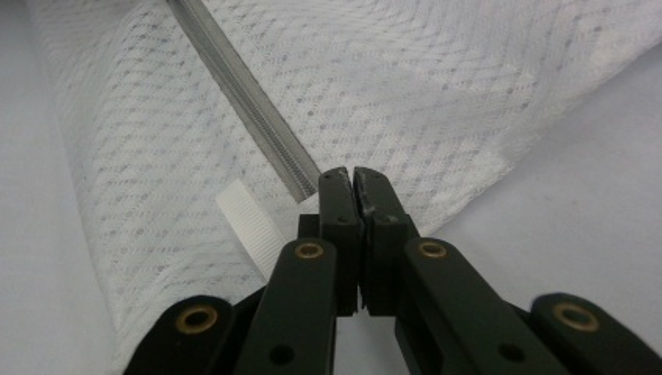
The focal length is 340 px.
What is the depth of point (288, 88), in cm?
13.8
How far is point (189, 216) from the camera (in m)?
0.109
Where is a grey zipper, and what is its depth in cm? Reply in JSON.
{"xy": [277, 141], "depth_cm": 12.8}
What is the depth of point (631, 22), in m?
0.099
